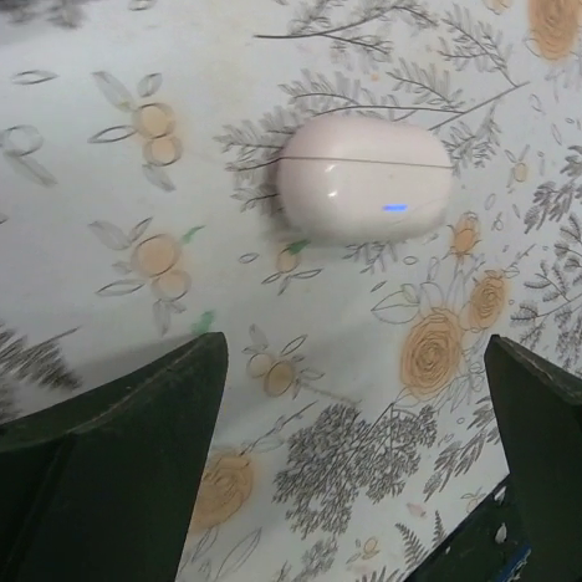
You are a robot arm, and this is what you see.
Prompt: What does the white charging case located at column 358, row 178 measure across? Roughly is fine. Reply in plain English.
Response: I'd estimate 39 mm.

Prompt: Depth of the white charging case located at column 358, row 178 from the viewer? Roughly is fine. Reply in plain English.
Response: About 149 mm.

